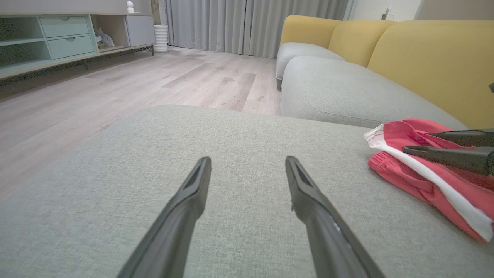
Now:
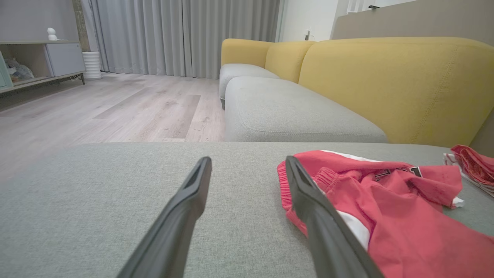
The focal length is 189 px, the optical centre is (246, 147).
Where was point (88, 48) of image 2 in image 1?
[159, 22]
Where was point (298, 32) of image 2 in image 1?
[374, 10]
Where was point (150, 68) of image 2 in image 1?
[210, 44]
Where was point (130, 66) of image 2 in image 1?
[192, 41]
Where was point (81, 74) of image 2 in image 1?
[151, 46]
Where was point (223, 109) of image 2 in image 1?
[278, 90]
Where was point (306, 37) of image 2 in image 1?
[383, 16]
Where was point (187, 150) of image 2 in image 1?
[262, 120]
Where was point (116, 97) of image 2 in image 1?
[180, 69]
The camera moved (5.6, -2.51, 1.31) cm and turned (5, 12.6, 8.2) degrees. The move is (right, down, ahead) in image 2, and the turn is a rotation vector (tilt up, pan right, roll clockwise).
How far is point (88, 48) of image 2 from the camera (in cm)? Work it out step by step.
Same point in image 1: (159, 22)
Lens distortion: too large to triangulate
Estimated depth ≈ 242.6 cm
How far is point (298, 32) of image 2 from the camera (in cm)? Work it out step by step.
Same point in image 1: (374, 10)
Lens distortion: too large to triangulate
Estimated depth ≈ 231.7 cm
